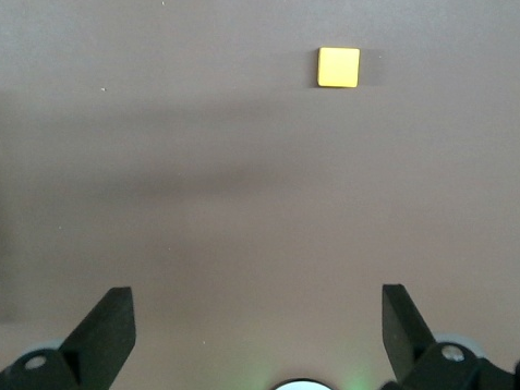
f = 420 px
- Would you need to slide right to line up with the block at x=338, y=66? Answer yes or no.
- yes
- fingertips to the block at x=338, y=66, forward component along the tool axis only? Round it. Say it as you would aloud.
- forty-one centimetres
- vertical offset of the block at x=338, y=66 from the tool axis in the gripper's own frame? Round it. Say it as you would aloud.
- eleven centimetres up
